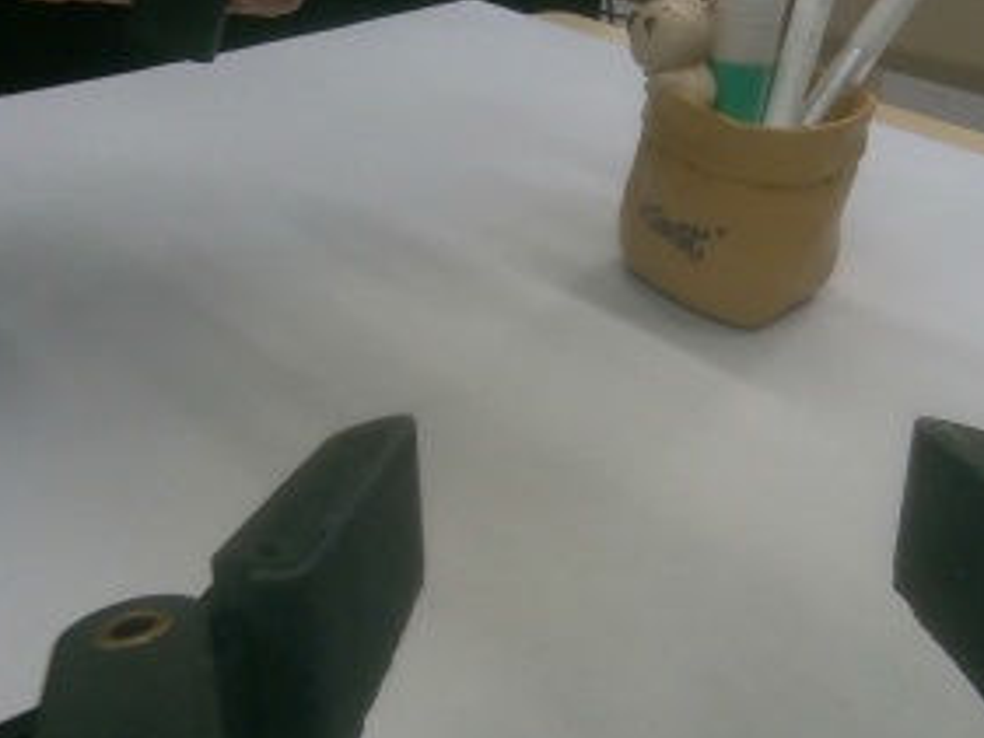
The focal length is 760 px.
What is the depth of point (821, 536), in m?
0.213
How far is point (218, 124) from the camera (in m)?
0.411
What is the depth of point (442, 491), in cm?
22.0
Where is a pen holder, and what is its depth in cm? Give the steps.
Position in the image: (737, 187)
Edges: (630, 166), (838, 217)
Size in pixels = sqrt((838 - 630)^2 + (217 - 166)^2) = 214 px
Physical size ≈ 7.7 cm
Depth = focal length * physical size / size in pixels = 760 * 7.7 / 214 = 27.3 cm
